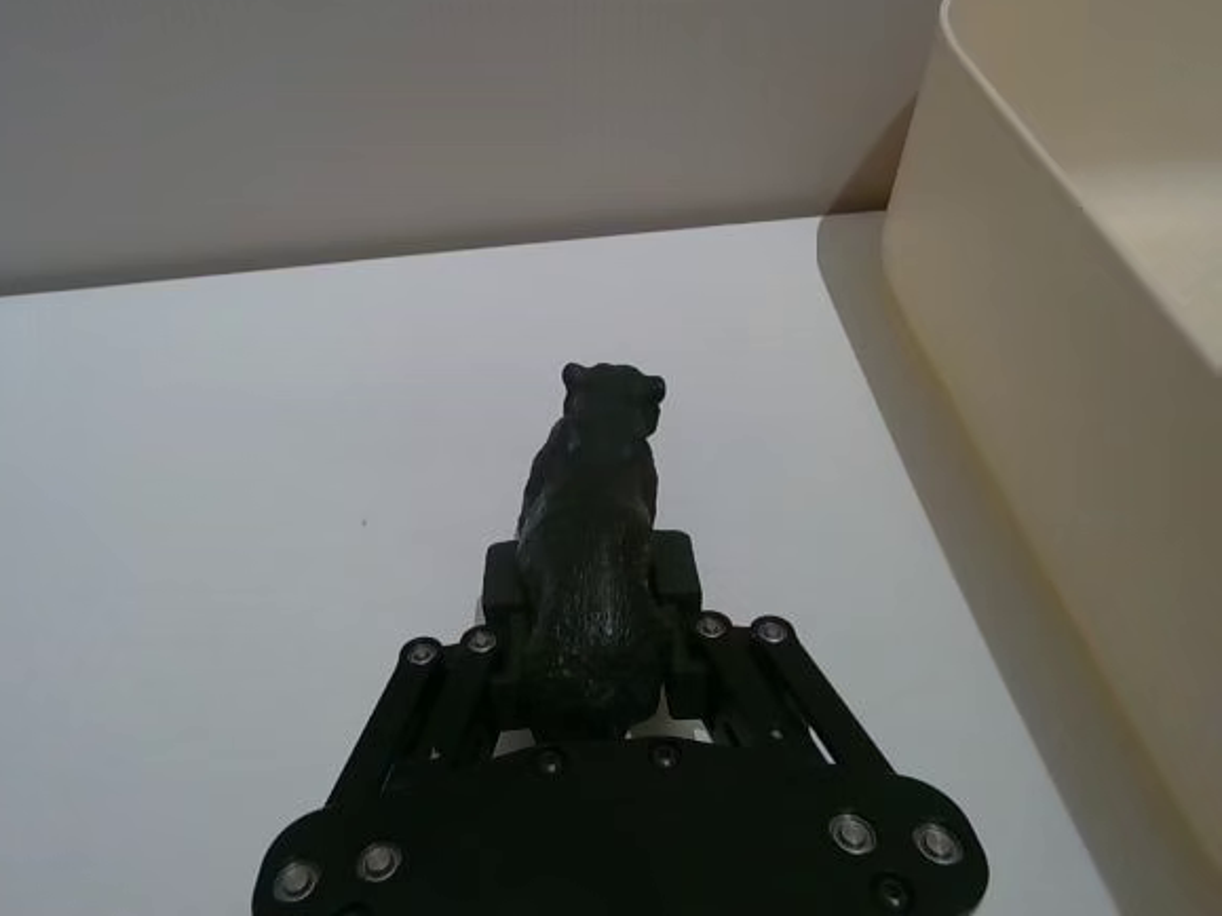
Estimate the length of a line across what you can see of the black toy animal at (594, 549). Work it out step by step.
True size ≈ 2.4 cm
Endpoints: (517, 551), (650, 549)
Size in pixels = √((650 - 517)² + (551 - 549)²) = 133 px
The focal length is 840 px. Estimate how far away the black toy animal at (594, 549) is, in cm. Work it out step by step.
Distance from the camera = focal length × true size / size in pixels = 840 × 2.4 / 133 = 15.2 cm
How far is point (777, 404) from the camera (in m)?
0.22
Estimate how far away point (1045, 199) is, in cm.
16.0
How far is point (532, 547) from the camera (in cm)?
15.2
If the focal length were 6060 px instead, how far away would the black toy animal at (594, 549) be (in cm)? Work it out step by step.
Distance from the camera = focal length × true size / size in pixels = 6060 × 2.4 / 133 = 109.4 cm
